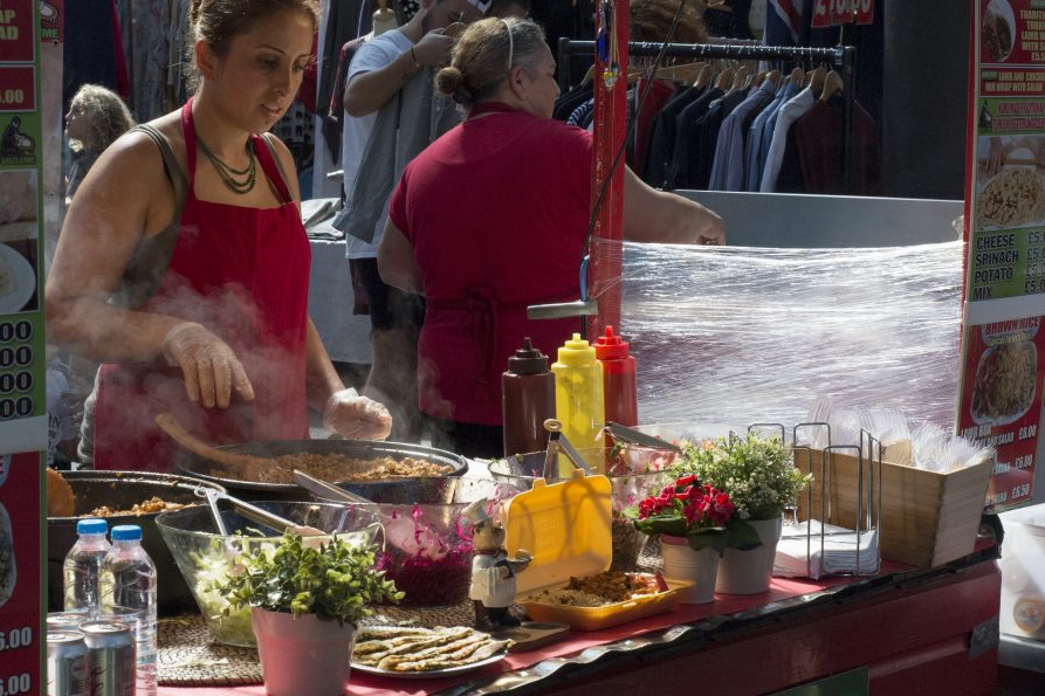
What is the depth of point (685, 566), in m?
3.748
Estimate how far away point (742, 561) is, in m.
3.867
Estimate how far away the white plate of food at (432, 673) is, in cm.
308.4
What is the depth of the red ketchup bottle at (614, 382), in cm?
461.3
